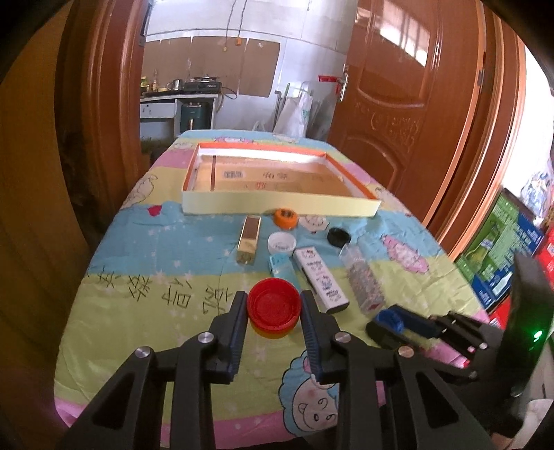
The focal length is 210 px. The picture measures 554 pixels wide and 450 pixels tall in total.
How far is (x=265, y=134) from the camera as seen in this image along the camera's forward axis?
679mm

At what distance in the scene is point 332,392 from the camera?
0.125 metres

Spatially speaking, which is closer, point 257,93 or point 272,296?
point 272,296

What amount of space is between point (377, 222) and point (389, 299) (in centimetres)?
15.6

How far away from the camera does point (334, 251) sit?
0.814 ft

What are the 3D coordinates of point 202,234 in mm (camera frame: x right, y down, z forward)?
(-82, -8, 231)

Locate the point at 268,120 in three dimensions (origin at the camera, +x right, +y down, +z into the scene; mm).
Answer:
(-68, -1289, 2006)

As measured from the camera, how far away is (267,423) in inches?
4.06

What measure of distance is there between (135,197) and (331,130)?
3.962 feet

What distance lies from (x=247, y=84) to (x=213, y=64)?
42.6 centimetres

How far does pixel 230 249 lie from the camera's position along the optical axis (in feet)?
0.730

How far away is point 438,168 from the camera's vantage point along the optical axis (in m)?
0.513

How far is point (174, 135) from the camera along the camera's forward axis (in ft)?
5.047

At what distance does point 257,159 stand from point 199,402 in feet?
1.487

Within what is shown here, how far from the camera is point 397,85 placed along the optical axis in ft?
1.918

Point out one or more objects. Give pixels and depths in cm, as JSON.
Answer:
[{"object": "red plastic bottle cap", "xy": [273, 306], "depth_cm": 11.3}, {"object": "gold rectangular box", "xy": [248, 238], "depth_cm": 21.8}]

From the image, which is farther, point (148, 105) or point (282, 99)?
point (282, 99)

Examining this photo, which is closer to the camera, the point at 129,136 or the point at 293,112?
the point at 129,136
